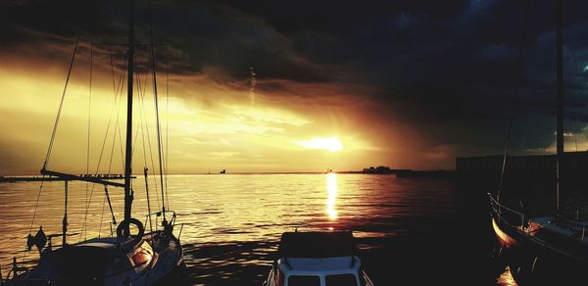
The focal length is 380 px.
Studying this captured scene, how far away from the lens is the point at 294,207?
7575 cm

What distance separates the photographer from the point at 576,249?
18.5 m

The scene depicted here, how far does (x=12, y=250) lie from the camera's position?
35938 mm

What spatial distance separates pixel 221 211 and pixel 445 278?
1969 inches

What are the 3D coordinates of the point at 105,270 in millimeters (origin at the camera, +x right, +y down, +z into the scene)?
(-7548, 5117, 15078)

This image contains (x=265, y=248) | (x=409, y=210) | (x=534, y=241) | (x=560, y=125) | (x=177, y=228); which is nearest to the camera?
(x=534, y=241)

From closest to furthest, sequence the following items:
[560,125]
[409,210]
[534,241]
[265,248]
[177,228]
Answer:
1. [534,241]
2. [560,125]
3. [265,248]
4. [177,228]
5. [409,210]

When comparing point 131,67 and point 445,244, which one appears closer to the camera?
point 131,67

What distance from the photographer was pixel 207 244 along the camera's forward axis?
36.7 meters

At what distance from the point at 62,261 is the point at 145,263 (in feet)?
12.2

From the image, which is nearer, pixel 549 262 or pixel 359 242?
pixel 549 262

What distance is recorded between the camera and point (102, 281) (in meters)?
14.5

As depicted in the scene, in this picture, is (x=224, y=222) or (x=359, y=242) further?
(x=224, y=222)

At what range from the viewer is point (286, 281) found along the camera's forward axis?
12.2 m

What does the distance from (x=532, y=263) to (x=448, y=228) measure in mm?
22799

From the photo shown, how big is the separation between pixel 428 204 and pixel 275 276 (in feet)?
215

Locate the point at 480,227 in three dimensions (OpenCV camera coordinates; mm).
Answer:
(21904, 9946, 44219)

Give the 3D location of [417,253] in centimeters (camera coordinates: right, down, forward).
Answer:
(1029, 915, 3128)

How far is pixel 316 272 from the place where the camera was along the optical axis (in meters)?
12.1

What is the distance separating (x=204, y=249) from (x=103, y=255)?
769 inches

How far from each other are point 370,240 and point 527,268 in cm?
1727

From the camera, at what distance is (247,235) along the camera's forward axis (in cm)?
4159

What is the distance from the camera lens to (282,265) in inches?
514
